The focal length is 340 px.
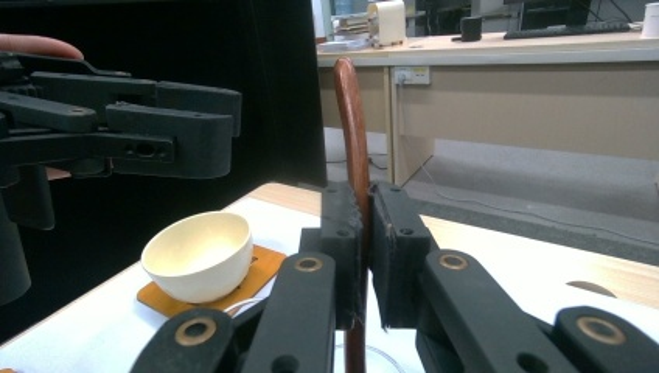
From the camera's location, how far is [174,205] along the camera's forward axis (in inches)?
43.49

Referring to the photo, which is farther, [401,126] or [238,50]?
[401,126]

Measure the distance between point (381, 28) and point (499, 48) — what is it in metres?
0.614

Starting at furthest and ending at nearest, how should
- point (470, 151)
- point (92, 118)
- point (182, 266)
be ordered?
point (470, 151) → point (182, 266) → point (92, 118)

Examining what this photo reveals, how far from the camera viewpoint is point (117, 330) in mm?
366

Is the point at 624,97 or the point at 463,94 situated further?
the point at 463,94

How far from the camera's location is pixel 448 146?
2.417 meters

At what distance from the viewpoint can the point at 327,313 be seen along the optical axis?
55 mm

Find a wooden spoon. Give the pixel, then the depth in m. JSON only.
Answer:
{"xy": [352, 132], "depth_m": 0.086}

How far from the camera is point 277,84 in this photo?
147.2 cm

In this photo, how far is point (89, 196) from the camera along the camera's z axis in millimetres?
871

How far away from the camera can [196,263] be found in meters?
0.427

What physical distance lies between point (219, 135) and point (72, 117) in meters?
0.045

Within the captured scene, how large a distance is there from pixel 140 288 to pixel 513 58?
1454 mm

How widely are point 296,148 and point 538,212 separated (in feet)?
3.919

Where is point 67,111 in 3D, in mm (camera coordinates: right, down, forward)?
(-84, -24, 108)

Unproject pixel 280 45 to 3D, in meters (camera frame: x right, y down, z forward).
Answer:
(-0.204, -0.586, 1.400)

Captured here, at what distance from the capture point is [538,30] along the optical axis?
5.089 feet
